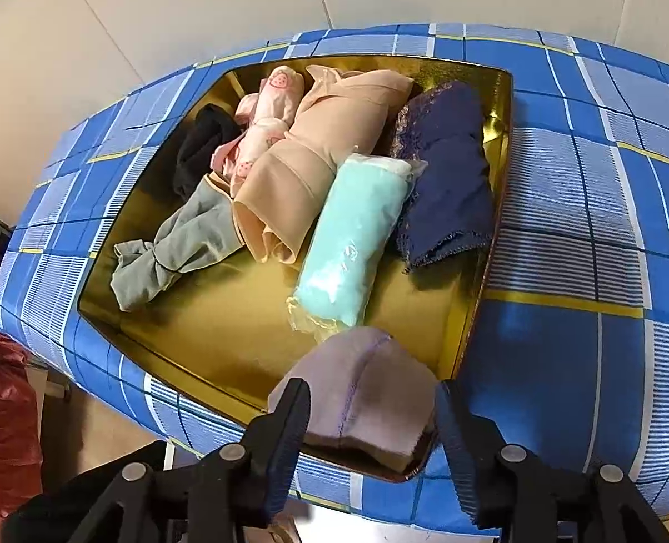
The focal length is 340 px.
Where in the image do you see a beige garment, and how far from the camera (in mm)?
[313,154], 199 mm

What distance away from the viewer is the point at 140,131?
39.6 cm

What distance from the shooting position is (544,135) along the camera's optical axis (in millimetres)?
219

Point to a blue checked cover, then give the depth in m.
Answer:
[624, 242], 0.167 m

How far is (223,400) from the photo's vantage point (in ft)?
0.598

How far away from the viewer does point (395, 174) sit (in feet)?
0.596

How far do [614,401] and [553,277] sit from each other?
0.278ft

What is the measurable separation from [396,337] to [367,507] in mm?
111

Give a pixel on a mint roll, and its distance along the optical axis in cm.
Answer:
(352, 237), 18.0 cm

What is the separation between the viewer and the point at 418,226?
173 mm

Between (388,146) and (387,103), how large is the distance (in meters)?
0.033

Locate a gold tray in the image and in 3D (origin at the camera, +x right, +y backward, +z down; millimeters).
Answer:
(240, 309), at (-66, -234, 26)

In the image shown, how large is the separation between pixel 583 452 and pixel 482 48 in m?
0.376

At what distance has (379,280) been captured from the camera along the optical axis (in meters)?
0.207

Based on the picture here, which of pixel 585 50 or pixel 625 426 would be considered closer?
pixel 625 426

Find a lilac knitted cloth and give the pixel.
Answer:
(368,381)

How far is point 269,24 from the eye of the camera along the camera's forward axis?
1.272 ft

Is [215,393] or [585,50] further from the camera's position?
[585,50]

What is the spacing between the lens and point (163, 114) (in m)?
0.393

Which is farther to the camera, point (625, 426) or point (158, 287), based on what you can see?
point (158, 287)

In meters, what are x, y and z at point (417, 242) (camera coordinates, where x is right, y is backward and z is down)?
(0.042, -0.171, -0.015)

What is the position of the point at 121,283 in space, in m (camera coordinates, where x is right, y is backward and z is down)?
(-0.165, -0.226, 0.006)
